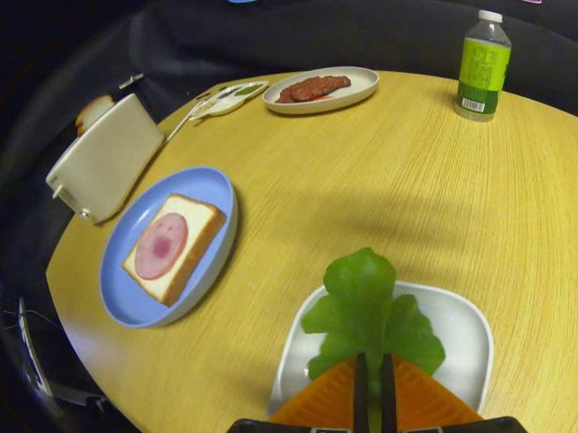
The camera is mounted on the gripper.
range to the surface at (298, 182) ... 296 mm
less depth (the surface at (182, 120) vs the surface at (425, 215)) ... the surface at (425, 215)
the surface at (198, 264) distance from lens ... 242 mm
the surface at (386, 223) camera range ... 222 mm
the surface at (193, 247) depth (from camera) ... 239 mm
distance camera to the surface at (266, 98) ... 454 mm
